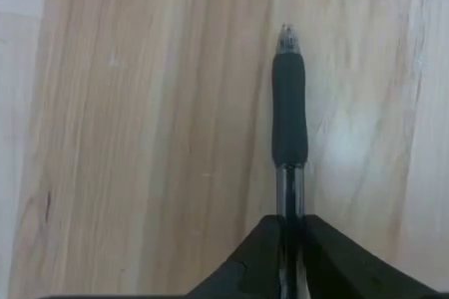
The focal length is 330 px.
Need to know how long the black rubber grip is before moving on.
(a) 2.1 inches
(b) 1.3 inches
b
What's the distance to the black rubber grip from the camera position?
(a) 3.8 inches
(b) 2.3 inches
a
